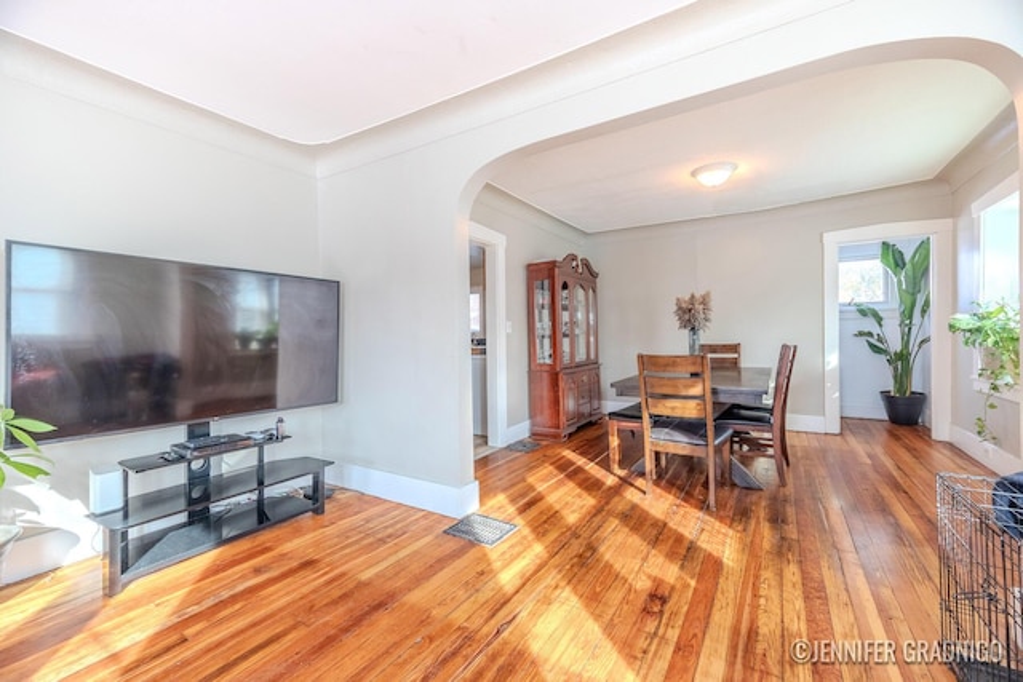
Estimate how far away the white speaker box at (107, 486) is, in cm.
207.8
